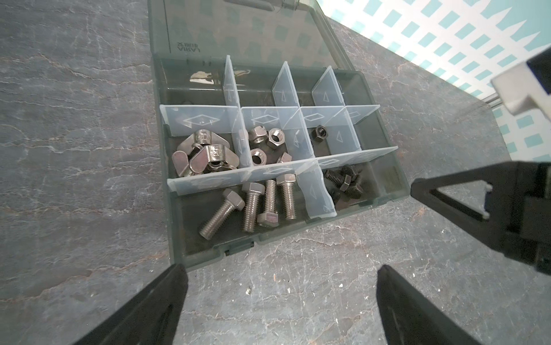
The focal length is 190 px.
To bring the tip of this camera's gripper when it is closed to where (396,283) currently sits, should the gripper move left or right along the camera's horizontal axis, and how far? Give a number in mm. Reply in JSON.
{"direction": "right", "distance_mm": 48}

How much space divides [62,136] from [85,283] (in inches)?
5.10

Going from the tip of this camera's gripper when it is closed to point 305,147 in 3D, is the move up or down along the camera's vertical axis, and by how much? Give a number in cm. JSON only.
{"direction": "up", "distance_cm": 7.2}

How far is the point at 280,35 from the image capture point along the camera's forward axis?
0.341m

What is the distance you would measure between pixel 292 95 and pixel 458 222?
0.206 meters

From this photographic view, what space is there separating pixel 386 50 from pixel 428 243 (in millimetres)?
414

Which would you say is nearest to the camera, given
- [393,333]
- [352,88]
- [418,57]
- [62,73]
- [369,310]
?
[393,333]

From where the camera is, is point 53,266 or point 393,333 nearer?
point 393,333

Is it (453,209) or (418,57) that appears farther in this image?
(418,57)

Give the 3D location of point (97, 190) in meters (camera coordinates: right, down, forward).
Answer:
(-0.173, 0.021, 0.182)

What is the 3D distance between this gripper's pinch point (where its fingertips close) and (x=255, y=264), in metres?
0.130

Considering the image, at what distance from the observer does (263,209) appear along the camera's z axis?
0.730 ft

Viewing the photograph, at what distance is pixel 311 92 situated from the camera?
1.051 feet

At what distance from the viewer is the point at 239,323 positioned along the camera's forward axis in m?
0.190

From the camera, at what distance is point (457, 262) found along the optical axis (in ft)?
1.080

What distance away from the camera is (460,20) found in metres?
0.453

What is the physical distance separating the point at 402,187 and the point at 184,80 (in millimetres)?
321

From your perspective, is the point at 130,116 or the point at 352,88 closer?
the point at 130,116

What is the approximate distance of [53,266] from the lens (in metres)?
0.156

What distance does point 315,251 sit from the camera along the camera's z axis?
0.242 m

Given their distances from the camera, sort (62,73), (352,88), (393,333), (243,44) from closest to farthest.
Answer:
(393,333) < (62,73) < (243,44) < (352,88)

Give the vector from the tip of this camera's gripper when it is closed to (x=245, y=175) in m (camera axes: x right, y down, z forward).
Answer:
(-0.034, -0.042, 0.102)

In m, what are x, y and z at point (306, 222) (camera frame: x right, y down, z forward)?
(0.034, 0.065, 0.240)

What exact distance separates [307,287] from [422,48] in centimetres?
62.3

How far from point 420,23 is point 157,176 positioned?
2.068ft

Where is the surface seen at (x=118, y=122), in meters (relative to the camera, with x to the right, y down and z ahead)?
(-0.173, -0.045, 0.207)

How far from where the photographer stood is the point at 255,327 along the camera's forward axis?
0.193m
